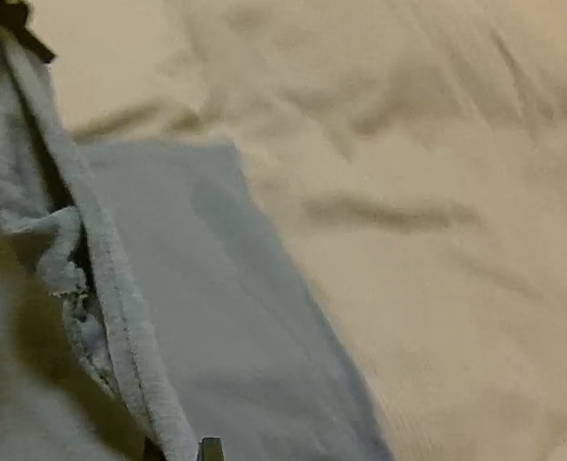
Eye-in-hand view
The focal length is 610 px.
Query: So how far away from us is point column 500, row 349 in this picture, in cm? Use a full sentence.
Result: In this image, the depth of point column 500, row 349 is roughly 33.7 cm.
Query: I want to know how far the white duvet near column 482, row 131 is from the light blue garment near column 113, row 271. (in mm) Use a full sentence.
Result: The 3D distance between the white duvet near column 482, row 131 and the light blue garment near column 113, row 271 comes to 426 mm.
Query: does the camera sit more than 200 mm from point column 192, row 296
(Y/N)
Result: Y
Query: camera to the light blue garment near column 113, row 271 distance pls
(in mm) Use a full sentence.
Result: The estimated depth of the light blue garment near column 113, row 271 from the camera is 135 mm.
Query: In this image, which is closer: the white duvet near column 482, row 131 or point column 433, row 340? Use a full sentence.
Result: Comparing how far the white duvet near column 482, row 131 and point column 433, row 340 are from the camera, the nearer is point column 433, row 340.
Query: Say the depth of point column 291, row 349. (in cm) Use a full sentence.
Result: Point column 291, row 349 is at a depth of 31.4 cm.
